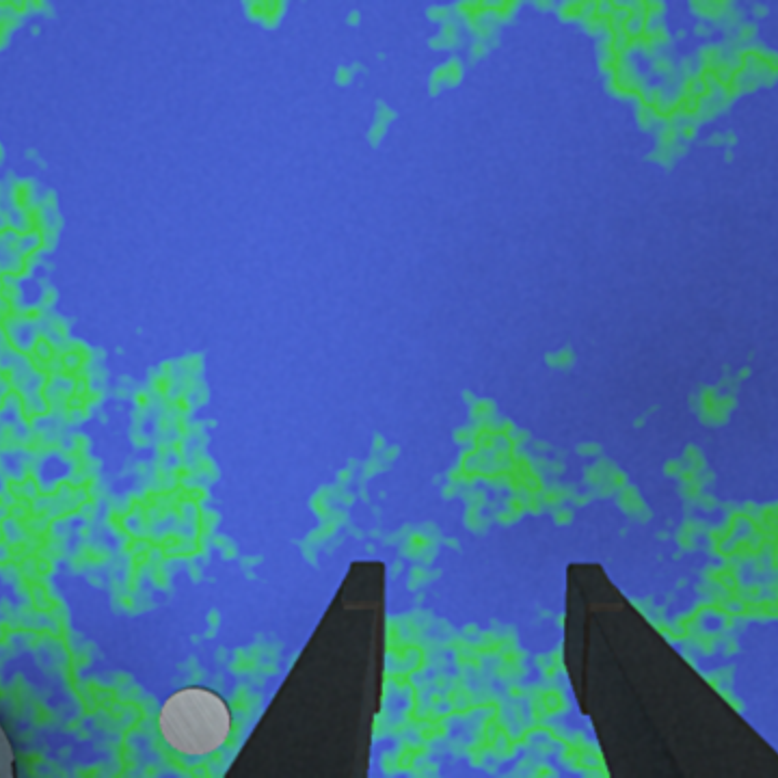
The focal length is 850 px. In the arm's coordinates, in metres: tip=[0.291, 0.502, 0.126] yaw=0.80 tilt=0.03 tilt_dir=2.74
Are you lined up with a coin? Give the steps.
Coin: at (195, 720)
Going straight down, the gripper lands at: (460, 500)
Gap right in the image ~ -0.069 m
Gap up in the image ~ -0.058 m
Image right, in the arm's axes = (cos(yaw), sin(yaw)) = (cos(0.80), sin(0.80)) = (0.697, 0.717)
Image up, in the arm's axes = (-sin(yaw), cos(yaw)) = (-0.717, 0.697)
Move = gap right * image right + gap up * image up = -0.069 * (0.697, 0.717) + (-0.058) * (-0.717, 0.697) = (-0.007, -0.090) m
Target = tip + move = (0.291, 0.502) + (-0.007, -0.090) = (0.284, 0.412) m
Length of the move = sqrt((-0.007)**2 + (-0.090)**2) = 0.090 m
Lined up (within 0.02 m)? 0.090 >= 0.02, so no
